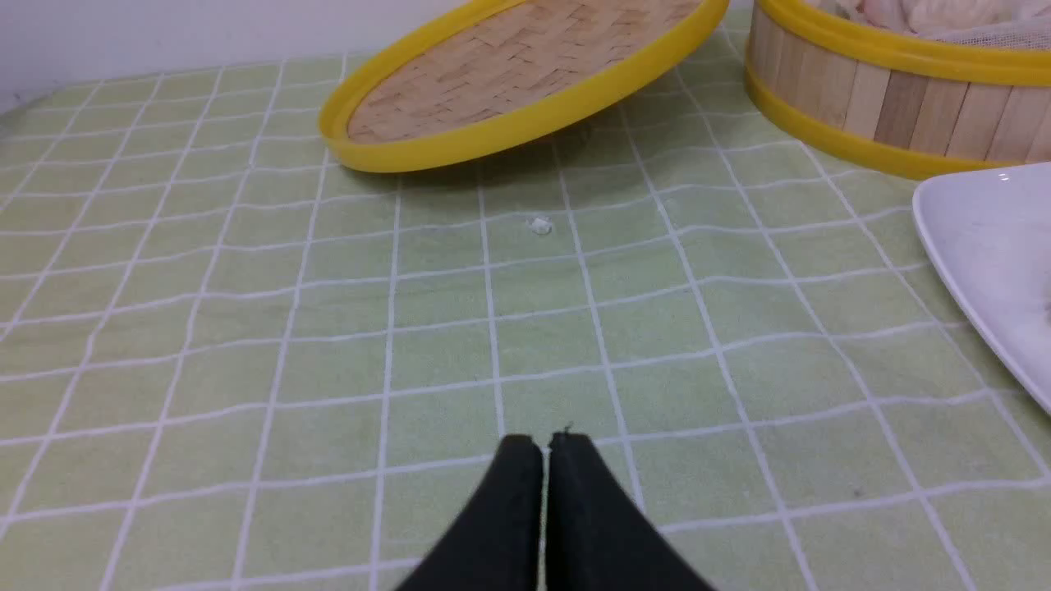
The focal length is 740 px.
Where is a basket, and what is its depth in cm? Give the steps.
Position in the image: (921, 107)
Opposite edges: (884, 171), (911, 38)
Size in pixels = sqrt((911 - 884)^2 + (171 - 38)^2) = 136 px
Physical size: about 7.1 cm
Depth = focal length * physical size / size in pixels = 740 * 7.1 / 136 = 38.6 cm
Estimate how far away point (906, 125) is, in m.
0.387
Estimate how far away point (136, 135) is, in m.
0.515
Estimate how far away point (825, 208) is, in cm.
38.8
